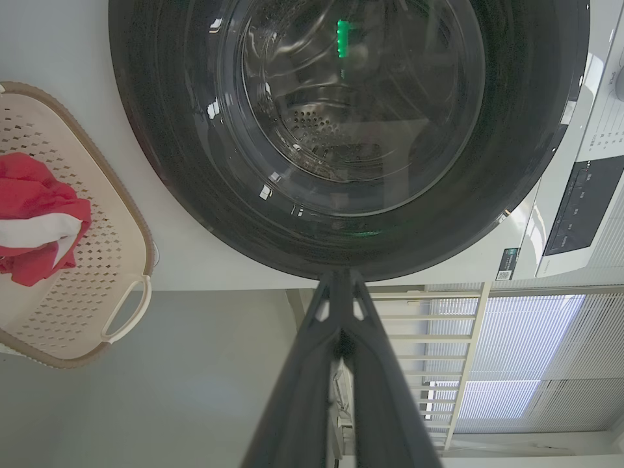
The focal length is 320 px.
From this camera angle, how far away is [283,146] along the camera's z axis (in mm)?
468

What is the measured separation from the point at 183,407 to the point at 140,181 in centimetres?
64.6

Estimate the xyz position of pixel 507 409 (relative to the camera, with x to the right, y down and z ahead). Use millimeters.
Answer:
(1472, 1326, 2148)

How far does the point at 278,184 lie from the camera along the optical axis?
1.588 ft

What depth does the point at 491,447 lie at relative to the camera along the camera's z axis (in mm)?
2281

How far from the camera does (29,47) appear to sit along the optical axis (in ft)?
1.455

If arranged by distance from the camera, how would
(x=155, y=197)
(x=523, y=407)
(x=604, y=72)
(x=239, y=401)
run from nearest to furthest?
(x=604, y=72) → (x=155, y=197) → (x=239, y=401) → (x=523, y=407)

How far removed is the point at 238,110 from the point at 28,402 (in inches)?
20.36

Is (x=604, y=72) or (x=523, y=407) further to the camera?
(x=523, y=407)

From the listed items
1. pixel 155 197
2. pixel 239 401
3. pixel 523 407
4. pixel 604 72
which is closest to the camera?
pixel 604 72

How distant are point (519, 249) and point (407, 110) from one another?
289 mm

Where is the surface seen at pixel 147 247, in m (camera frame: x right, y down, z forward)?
(-0.266, 0.023, 0.535)

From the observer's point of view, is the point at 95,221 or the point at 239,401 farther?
the point at 239,401

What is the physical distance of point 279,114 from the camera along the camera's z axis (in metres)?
0.442

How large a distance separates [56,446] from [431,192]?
2.315 feet

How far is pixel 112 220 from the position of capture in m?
0.508

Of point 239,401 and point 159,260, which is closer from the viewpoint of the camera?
point 159,260

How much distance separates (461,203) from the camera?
1.378ft

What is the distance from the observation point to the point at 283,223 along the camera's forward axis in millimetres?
494

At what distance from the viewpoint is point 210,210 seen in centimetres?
45.1

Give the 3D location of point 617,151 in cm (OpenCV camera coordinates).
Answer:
(40.6, -11.2, 37.5)

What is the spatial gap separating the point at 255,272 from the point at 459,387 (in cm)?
211.7

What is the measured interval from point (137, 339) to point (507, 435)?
2918mm
